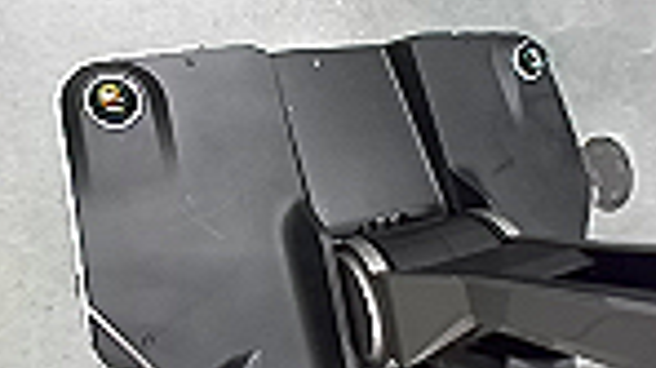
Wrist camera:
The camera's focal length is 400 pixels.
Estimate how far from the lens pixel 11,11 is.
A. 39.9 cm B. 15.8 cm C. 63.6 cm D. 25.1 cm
C
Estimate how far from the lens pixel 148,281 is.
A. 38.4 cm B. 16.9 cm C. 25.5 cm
A
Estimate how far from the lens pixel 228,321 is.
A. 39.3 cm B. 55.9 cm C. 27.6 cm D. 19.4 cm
A
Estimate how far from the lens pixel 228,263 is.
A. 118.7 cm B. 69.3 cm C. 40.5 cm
C
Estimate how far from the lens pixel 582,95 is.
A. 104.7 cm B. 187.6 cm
A
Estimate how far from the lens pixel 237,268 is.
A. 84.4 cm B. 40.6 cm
B
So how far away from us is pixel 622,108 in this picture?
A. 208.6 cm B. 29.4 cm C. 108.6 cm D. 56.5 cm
C
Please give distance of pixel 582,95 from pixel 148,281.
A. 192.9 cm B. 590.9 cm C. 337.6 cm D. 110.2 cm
D
